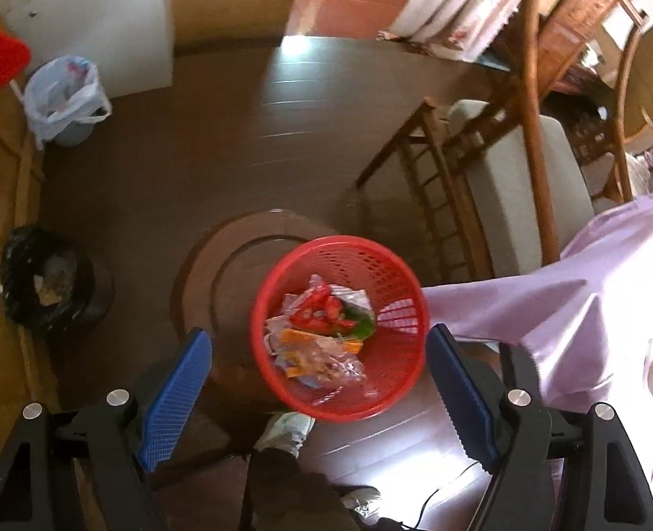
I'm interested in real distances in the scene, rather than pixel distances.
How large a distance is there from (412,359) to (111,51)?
1.093m

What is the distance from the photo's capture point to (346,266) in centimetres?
42.4

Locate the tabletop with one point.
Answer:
(600, 308)

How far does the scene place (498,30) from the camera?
1.250 meters

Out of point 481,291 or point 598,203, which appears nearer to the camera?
point 481,291

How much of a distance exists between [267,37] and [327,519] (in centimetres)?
169.2

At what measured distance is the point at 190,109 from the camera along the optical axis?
957mm

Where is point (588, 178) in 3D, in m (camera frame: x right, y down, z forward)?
(1.528, -0.469, 1.401)

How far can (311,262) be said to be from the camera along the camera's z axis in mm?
391

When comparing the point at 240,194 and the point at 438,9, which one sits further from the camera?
the point at 438,9

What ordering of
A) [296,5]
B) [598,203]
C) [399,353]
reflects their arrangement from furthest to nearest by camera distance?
[296,5], [598,203], [399,353]

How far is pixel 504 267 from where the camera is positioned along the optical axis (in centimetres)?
58.1

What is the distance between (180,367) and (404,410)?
0.984 m

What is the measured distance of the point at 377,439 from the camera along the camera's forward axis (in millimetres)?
890

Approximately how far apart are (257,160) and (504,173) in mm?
727

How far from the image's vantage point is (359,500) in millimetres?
760

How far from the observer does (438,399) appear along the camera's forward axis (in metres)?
0.966

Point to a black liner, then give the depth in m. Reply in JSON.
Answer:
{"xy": [47, 276], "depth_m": 0.632}

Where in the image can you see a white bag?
[66,98]

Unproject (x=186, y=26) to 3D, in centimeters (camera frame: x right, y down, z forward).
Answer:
(-58.1, -98.1, 99.9)
